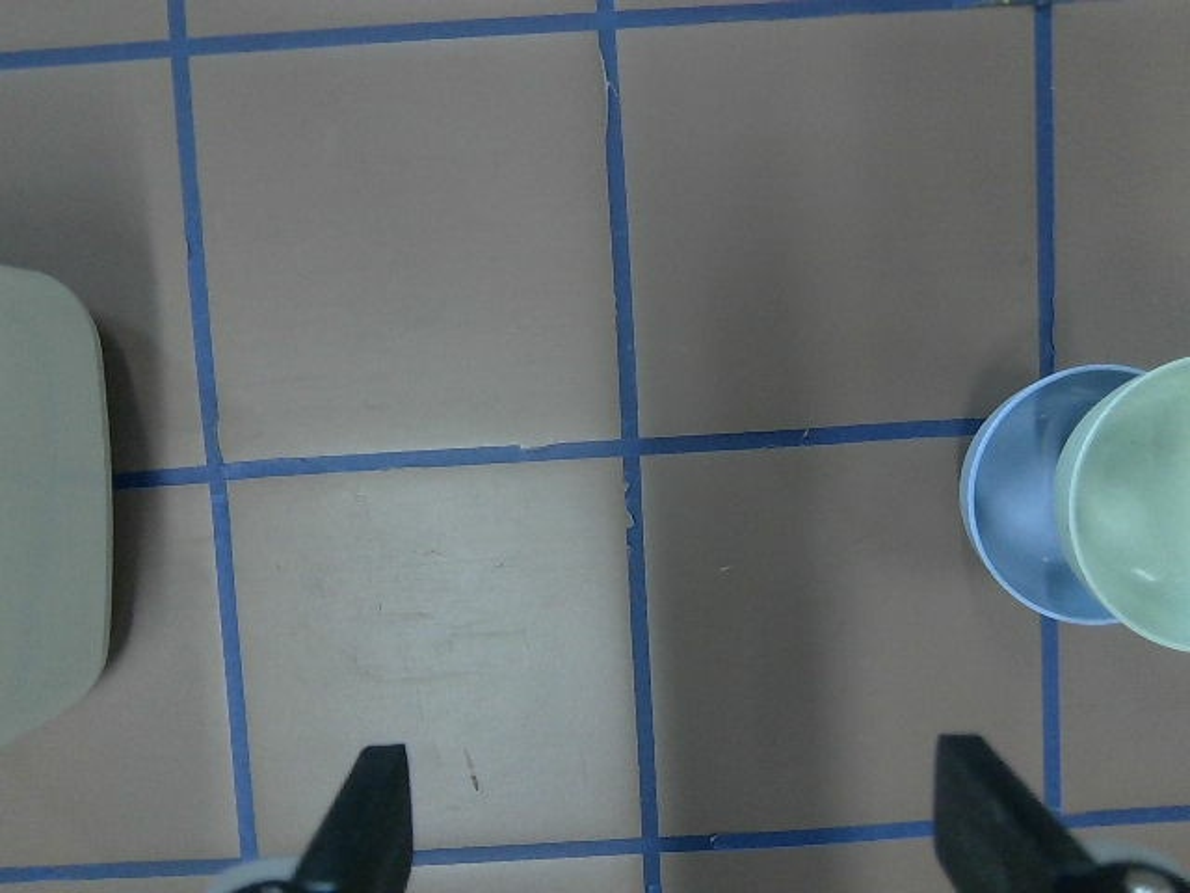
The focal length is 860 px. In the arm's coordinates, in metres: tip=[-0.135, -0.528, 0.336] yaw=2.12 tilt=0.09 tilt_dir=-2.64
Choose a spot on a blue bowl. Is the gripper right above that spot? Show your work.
Blue bowl: pixel (1006, 488)
Going straight down, the gripper lands at: (624, 532)
Offset right in the image ≈ 0.217 m
Offset up in the image ≈ 0.022 m
Image right, in the arm's axes = (cos(yaw), sin(yaw)) = (cos(2.12), sin(2.12)) = (-0.522, 0.853)
Image up, in the arm's axes = (-sin(yaw), cos(yaw)) = (-0.853, -0.522)
Move = offset right × image right + offset up × image up = 0.217 × (-0.522, 0.853) + 0.022 × (-0.853, -0.522) = (-0.132, 0.174) m
Goal = tip + move = (-0.135, -0.528) + (-0.132, 0.174) = (-0.267, -0.354) m
Distance to move = √((-0.132)² + 0.174²) = 0.218 m
Lined up (within 0.02 m)? 0.218 ≥ 0.02, so no
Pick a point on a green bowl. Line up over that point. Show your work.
Green bowl: pixel (1122, 482)
Going straight down, the gripper lands at: (624, 532)
Offset right in the image ≈ 0.273 m
Offset up in the image ≈ 0.025 m
Image right, in the arm's axes = (cos(yaw), sin(yaw)) = (cos(2.12), sin(2.12)) = (-0.522, 0.853)
Image up, in the arm's axes = (-sin(yaw), cos(yaw)) = (-0.853, -0.522)
Move = offset right × image right + offset up × image up = 0.273 × (-0.522, 0.853) + 0.025 × (-0.853, -0.522) = (-0.164, 0.220) m
Goal = tip + move = (-0.135, -0.528) + (-0.164, 0.220) = (-0.299, -0.308) m
Distance to move = √((-0.164)² + 0.220²) = 0.274 m
Lined up already (within 0.02 m)? 0.274 ≥ 0.02, so no
